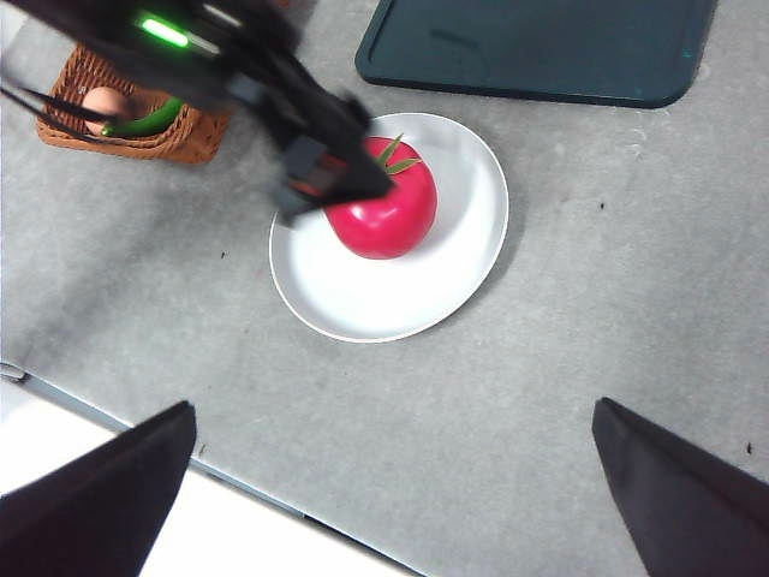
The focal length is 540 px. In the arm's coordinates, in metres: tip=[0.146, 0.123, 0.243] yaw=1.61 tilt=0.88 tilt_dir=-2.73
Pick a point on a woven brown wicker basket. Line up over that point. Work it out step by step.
Woven brown wicker basket: at (182, 135)
Where the gripper would land: (547, 491)
Offset right in the picture ≈ -0.247 m
Offset up in the picture ≈ 0.266 m
Picture right, in the arm's axes = (cos(yaw), sin(yaw)) = (cos(1.61), sin(1.61)) = (-0.039, 0.999)
Picture up, in the arm's axes = (-sin(yaw), cos(yaw)) = (-0.999, -0.039)
Move = offset right × picture right + offset up × picture up = -0.247 × (-0.039, 0.999) + 0.266 × (-0.999, -0.039) = (-0.256, -0.257) m
New position = tip + move = (0.146, 0.123) + (-0.256, -0.257) = (-0.110, -0.134) m
Length of the move = √((-0.256)² + (-0.257)²) = 0.363 m
Lined up to begin with (within 0.02 m)? 0.363 ≥ 0.02, so no
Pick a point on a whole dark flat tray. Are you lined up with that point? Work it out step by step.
Whole dark flat tray: at (541, 49)
Where the gripper would land: (547, 491)
Offset right in the picture ≈ 0.030 m
Offset up in the picture ≈ 0.314 m
Picture right, in the arm's axes = (cos(yaw), sin(yaw)) = (cos(1.61), sin(1.61)) = (-0.039, 0.999)
Picture up, in the arm's axes = (-sin(yaw), cos(yaw)) = (-0.999, -0.039)
Move = offset right × picture right + offset up × picture up = 0.030 × (-0.039, 0.999) + 0.314 × (-0.999, -0.039) = (-0.315, 0.018) m
New position = tip + move = (0.146, 0.123) + (-0.315, 0.018) = (-0.169, 0.141) m
Length of the move = √((-0.315)² + 0.018²) = 0.316 m
Lined up (within 0.02 m)? 0.316 ≥ 0.02, so no
